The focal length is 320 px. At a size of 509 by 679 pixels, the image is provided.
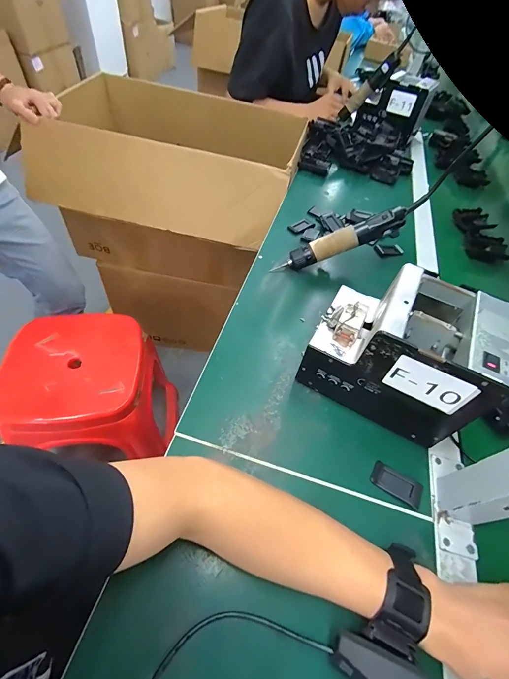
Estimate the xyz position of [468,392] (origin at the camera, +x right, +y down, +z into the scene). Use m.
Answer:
(0.201, 0.050, 0.298)

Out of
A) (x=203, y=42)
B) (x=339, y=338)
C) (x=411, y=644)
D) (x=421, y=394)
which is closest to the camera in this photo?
(x=411, y=644)

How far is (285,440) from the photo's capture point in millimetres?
378

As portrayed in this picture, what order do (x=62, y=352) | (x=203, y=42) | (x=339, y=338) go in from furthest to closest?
(x=203, y=42) > (x=62, y=352) > (x=339, y=338)

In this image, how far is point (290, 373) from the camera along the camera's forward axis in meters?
0.432

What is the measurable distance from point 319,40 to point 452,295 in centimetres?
109.7

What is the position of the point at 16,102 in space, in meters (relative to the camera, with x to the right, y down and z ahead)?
(-0.505, -0.503, 0.675)

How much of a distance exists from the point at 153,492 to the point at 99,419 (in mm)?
493

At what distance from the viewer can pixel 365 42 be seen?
5.471ft

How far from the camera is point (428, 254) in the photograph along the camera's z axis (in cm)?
64.5

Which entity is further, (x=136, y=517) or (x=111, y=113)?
(x=111, y=113)

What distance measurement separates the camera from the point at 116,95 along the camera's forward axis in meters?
0.978

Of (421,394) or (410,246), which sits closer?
(421,394)

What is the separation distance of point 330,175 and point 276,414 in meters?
0.665

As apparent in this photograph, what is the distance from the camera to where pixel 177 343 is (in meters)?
1.259

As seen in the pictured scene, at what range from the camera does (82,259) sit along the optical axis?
0.997 metres

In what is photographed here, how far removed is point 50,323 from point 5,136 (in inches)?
19.18

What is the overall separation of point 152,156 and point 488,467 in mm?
947

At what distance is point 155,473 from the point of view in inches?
10.19

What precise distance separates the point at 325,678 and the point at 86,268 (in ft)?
3.572

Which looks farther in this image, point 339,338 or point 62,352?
point 62,352

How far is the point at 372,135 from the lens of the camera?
88.7 cm

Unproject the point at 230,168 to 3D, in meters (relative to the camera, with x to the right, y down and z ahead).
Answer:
(-0.055, -0.396, 0.737)
